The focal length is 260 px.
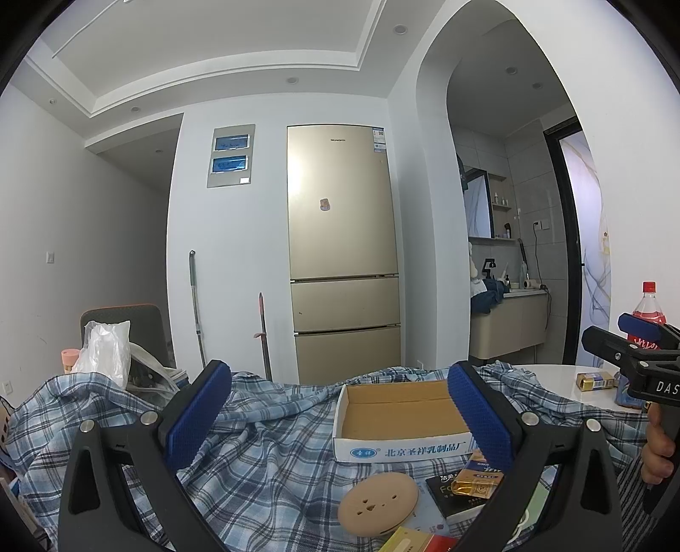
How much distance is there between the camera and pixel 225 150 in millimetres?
1588

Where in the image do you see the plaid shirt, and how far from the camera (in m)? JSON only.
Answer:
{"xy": [264, 450], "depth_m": 0.289}

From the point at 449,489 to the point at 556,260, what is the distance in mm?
2170

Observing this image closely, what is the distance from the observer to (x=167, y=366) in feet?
2.703

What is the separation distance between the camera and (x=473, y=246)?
1.851 metres

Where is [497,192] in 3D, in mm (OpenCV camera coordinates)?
(1384, -826, 1892)

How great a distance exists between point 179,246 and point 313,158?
3.680 ft

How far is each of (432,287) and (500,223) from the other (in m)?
1.122

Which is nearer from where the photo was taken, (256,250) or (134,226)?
(256,250)

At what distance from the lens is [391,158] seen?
180.0 cm

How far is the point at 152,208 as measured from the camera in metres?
2.807

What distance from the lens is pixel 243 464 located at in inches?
10.44

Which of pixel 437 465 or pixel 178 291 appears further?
pixel 178 291

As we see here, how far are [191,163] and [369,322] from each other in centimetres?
168.3

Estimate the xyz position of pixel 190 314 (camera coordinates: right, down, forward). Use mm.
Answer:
(-1032, 197, 1588)

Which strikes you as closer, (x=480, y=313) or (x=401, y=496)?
(x=401, y=496)

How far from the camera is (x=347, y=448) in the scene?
27.2cm

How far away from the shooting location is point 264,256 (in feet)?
5.429
